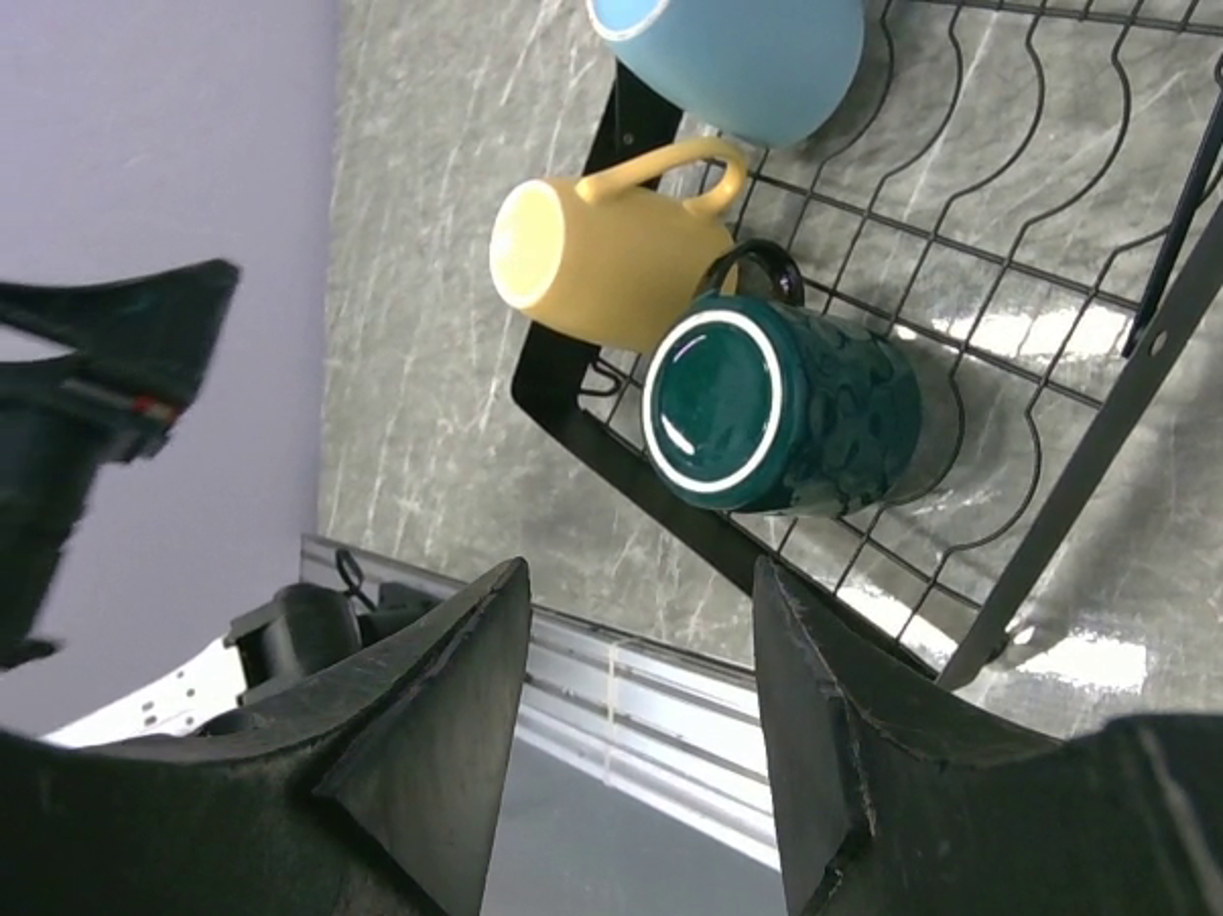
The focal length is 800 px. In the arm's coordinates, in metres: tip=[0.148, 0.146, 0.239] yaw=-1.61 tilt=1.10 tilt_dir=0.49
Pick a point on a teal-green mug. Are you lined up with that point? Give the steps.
Teal-green mug: at (779, 409)
Spot straight below the gripper: (1036, 534)
Gap right in the picture ≈ -0.062 m
Gap up in the picture ≈ 0.044 m
Picture right, in the arm's axes = (cos(yaw), sin(yaw)) = (cos(-1.61), sin(-1.61)) = (-0.039, -0.999)
Picture up, in the arm's axes = (-sin(yaw), cos(yaw)) = (0.999, -0.039)
Move = gap right * picture right + gap up * picture up = -0.062 * (-0.039, -0.999) + 0.044 * (0.999, -0.039) = (0.046, 0.060) m
New position = tip + move = (0.148, 0.146) + (0.046, 0.060) = (0.194, 0.206) m
Length of the move = sqrt(0.046^2 + 0.060^2) = 0.076 m
Lined up (within 0.02 m)? 0.076 >= 0.02, so no
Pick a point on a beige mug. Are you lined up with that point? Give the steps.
Beige mug: at (602, 256)
Spot straight below the gripper: (1036, 534)
Gap right in the picture ≈ -0.161 m
Gap up in the picture ≈ 0.118 m
Picture right, in the arm's axes = (cos(yaw), sin(yaw)) = (cos(-1.61), sin(-1.61)) = (-0.039, -0.999)
Picture up, in the arm's axes = (-sin(yaw), cos(yaw)) = (0.999, -0.039)
Move = gap right * picture right + gap up * picture up = -0.161 * (-0.039, -0.999) + 0.118 * (0.999, -0.039) = (0.124, 0.156) m
New position = tip + move = (0.148, 0.146) + (0.124, 0.156) = (0.272, 0.302) m
Length of the move = sqrt(0.124^2 + 0.156^2) = 0.199 m
Lined up (within 0.02 m)? 0.199 >= 0.02, so no
